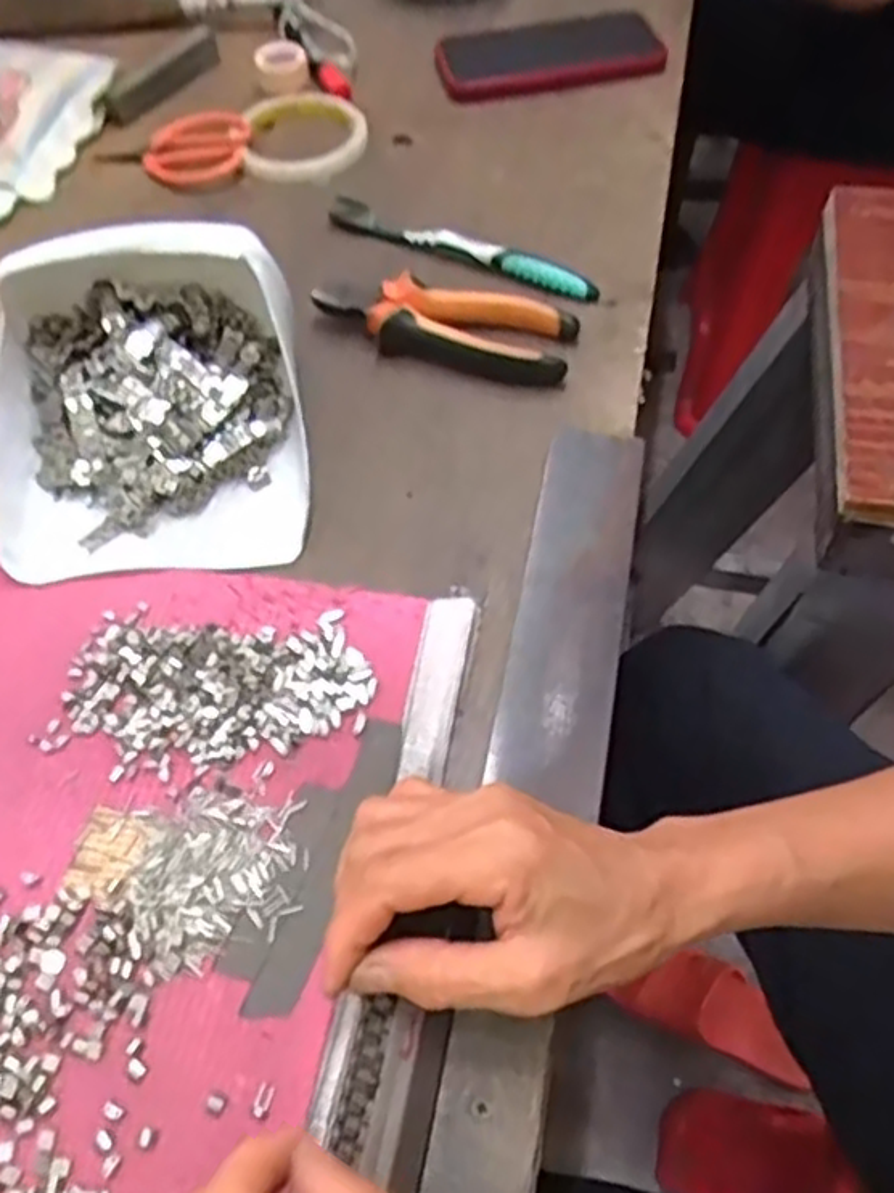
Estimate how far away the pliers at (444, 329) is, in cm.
54.6
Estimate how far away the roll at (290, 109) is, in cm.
68.5
